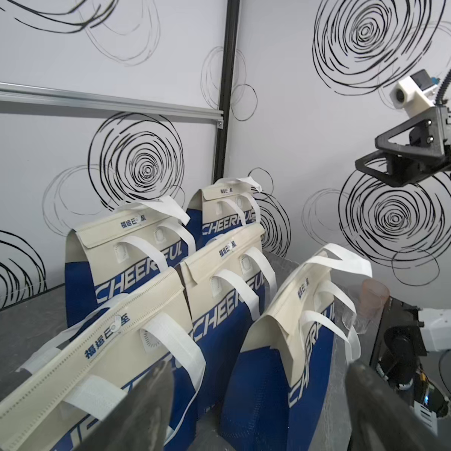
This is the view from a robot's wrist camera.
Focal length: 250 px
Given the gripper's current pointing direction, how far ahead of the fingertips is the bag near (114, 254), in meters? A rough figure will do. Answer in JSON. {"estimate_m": 0.28}
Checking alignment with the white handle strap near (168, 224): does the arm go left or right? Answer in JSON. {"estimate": "left"}
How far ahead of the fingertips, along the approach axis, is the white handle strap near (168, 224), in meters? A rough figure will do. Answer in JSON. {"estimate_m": 0.38}
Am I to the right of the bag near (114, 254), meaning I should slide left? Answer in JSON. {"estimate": true}
